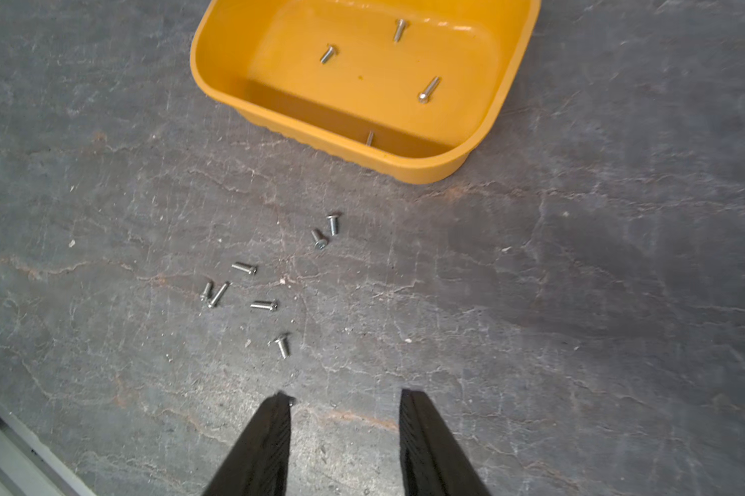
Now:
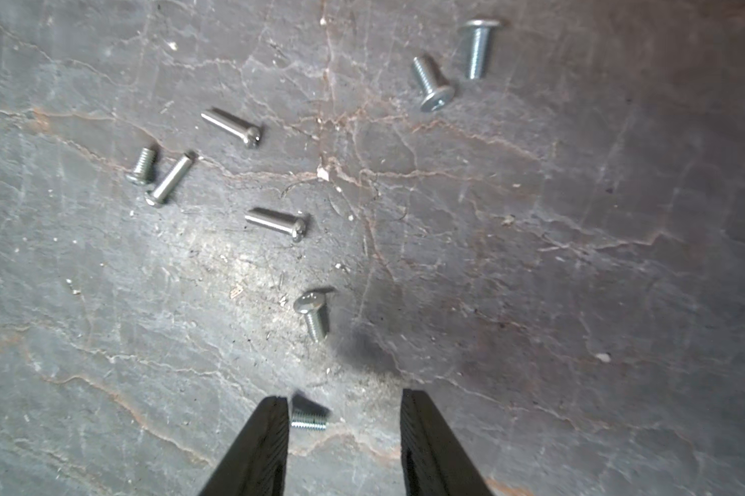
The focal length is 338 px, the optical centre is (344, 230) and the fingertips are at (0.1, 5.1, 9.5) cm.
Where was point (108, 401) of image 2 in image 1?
[182, 421]
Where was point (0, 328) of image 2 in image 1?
[128, 389]
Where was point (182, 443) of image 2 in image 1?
[220, 438]
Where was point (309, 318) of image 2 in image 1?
[280, 347]
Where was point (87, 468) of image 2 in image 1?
[167, 469]
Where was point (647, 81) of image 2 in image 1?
[395, 225]
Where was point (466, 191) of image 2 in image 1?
[340, 278]
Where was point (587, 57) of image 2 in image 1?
[373, 221]
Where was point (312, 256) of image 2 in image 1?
[280, 318]
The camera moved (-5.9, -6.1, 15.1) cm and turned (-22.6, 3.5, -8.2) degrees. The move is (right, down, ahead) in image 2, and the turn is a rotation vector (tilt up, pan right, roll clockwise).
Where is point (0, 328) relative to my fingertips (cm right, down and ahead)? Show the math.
In image 1: (128, 389)
Lens distortion: small, but non-square pixels can throw off triangulation
Estimated depth ~ 15.4 cm
Right of the camera ~ -15.7 cm
Down from the camera ~ 4.2 cm
From the fingertips = (right, down, depth) - fingertips = (-15.7, 4.2, 15.4) - (0.1, 5.1, 9.5) = (-15.8, -0.9, 5.9) cm
Is that point where the fingertips would close? no
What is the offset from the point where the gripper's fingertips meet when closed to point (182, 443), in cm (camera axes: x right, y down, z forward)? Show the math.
In image 1: (220, 438)
Lens distortion: small
Corrected for the turn = (220, 438) rotated by (22.6, -3.5, 8.2) degrees = (197, 269)
Disparity in y = 269 - 443 = -174 px
Pixels from centre = 269 - 230 = 39 px
Depth = (focal length * move down - pixels from centre * move ahead) / disparity = (338 * (-6.1) - 39 * 15.1) / (-174) = (-2061.8 - 588.9) / (-174) = -2650.7 / (-174) = 15.2 cm
Right of the camera ~ -7.3 cm
Down from the camera ~ 9.0 cm
From the fingertips = (right, down, depth) - fingertips = (-7.3, 9.0, 15.2) - (0.1, 5.1, 9.5) = (-7.4, 3.9, 5.7) cm
Is that point where the fingertips would close? no
